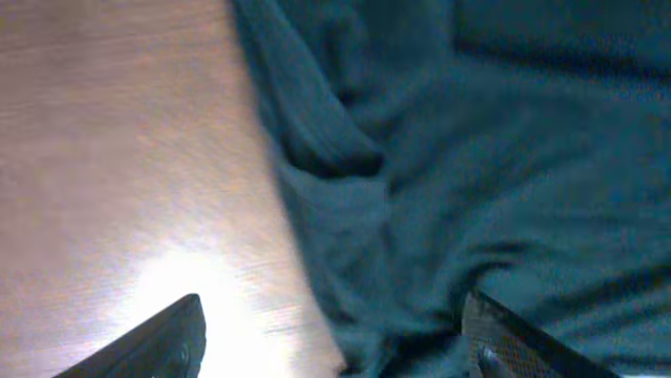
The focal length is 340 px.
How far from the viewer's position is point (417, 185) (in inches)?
7.15

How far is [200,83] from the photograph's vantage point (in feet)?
0.535

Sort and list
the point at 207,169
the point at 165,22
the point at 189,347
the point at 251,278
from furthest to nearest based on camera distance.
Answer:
the point at 251,278
the point at 207,169
the point at 165,22
the point at 189,347

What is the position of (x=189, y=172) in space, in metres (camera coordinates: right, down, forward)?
(-0.078, -0.009, 0.179)

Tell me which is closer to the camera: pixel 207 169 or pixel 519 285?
pixel 207 169

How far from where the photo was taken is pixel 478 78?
16.4 cm

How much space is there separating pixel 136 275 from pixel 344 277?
0.405 ft

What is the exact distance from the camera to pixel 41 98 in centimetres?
16.5

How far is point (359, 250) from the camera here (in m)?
0.194

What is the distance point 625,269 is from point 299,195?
200 millimetres

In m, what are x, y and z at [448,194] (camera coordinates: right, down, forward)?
(0.060, 0.003, 0.184)

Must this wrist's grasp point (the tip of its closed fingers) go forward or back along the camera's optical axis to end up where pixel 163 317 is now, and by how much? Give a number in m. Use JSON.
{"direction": "back", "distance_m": 0.019}

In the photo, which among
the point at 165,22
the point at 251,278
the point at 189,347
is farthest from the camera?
the point at 251,278

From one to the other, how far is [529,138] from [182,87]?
0.176 meters

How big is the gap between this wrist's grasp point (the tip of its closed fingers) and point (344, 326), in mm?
129

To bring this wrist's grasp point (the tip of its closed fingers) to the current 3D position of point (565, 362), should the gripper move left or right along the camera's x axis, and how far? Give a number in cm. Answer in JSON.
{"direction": "right", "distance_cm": 4.1}

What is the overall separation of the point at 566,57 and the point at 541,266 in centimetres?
11.6

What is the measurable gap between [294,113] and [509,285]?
0.527ft

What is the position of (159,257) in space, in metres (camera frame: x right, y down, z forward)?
(-0.103, 0.040, 0.197)

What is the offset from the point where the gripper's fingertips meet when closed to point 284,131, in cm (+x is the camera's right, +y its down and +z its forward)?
(-2.5, -6.3, 7.6)

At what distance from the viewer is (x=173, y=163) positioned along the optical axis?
17.7 centimetres

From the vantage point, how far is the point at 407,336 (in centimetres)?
21.7

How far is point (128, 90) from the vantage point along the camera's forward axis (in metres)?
0.164

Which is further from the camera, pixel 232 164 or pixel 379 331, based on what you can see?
pixel 379 331

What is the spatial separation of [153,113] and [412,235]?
0.491 ft

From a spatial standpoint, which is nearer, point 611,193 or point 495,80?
point 495,80

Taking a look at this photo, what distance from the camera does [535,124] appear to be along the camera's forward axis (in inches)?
6.75
